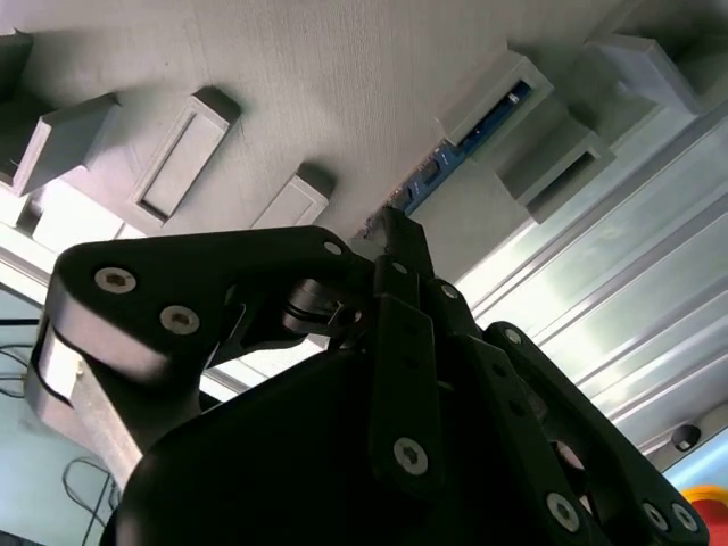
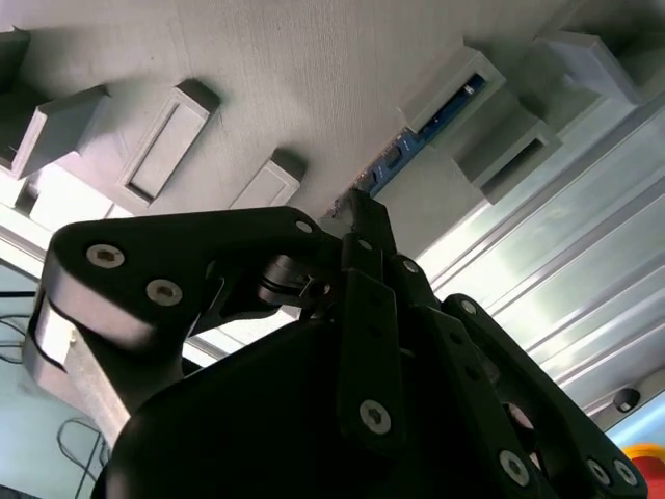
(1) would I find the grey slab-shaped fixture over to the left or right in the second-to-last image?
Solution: left
